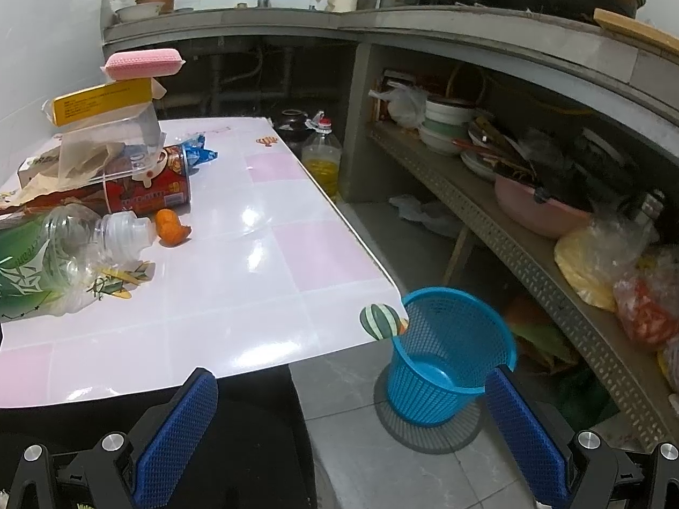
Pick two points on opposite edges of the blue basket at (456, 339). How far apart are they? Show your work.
True size: about 26.7 cm
Opposite edges: (386, 389), (491, 309)
Size in the image = sqrt((491 - 386)^2 + (389 - 309)^2) = 132 px
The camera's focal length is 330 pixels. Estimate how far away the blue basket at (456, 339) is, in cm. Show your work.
Distance from the camera = focal length * true size / size in the image = 330 * 26.7 / 132 = 66.8 cm
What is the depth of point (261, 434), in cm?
21.6
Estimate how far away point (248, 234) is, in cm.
28.3
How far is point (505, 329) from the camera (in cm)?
58.8
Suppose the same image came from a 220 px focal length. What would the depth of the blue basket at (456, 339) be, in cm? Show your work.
Distance from the camera = focal length * true size / size in the image = 220 * 26.7 / 132 = 44.5 cm
